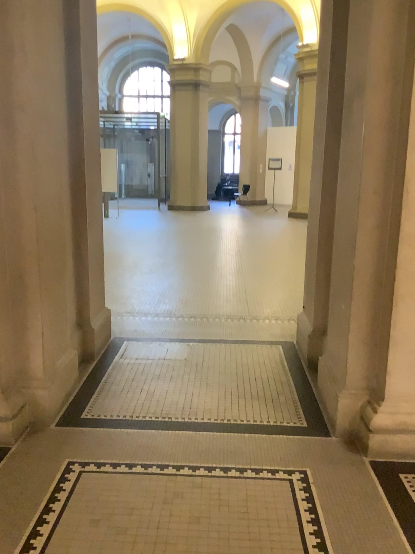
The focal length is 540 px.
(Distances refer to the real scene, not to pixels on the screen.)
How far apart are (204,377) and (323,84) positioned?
7.39 feet

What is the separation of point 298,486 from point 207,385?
1.29 metres

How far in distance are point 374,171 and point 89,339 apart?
2393 mm

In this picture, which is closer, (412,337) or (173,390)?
(412,337)

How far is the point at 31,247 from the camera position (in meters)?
3.10

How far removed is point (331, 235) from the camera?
3962 mm

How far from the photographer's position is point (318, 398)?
11.7 feet

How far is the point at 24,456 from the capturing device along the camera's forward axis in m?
2.80

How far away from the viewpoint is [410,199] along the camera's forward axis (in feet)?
8.83

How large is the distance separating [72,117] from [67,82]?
23 centimetres

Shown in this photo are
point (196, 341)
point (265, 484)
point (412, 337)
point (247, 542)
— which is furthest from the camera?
point (196, 341)

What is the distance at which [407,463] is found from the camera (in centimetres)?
279

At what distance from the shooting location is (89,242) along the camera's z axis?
4.14 metres

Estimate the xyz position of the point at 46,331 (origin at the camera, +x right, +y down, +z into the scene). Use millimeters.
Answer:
(-983, 335, 3296)

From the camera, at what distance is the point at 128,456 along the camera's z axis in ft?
9.27

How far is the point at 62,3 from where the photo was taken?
313 cm

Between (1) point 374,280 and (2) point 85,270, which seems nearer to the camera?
(1) point 374,280

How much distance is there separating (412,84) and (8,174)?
2089mm

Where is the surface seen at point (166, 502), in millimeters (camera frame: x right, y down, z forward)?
(-187, 1020, 2447)

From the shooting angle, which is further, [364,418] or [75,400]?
[75,400]

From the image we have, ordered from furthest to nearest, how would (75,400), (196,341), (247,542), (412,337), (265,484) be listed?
(196,341) > (75,400) > (412,337) > (265,484) > (247,542)

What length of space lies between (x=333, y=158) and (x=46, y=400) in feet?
8.18

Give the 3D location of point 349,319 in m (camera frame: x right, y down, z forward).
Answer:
(0.79, 0.24, 3.03)
